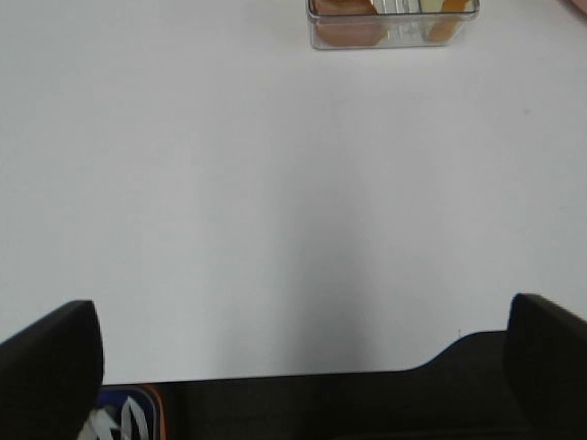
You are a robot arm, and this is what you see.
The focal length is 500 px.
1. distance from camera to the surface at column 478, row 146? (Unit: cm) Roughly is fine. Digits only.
40
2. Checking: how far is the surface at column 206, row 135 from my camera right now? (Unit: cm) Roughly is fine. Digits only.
40
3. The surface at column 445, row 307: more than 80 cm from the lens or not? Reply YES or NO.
NO
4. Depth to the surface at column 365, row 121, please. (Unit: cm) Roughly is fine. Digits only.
40
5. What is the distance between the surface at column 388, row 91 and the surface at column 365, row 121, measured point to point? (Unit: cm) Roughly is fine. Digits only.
3
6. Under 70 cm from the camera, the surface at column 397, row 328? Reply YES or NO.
YES
